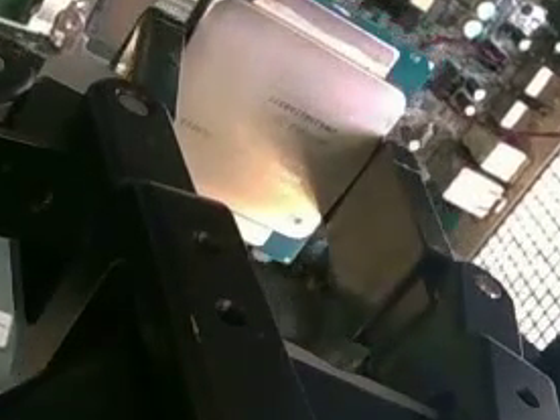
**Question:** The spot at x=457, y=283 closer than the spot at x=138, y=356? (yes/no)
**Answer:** no

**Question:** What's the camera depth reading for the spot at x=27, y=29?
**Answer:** 320 mm

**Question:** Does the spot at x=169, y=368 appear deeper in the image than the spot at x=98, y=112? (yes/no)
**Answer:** no

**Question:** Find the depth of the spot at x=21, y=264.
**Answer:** 104 mm

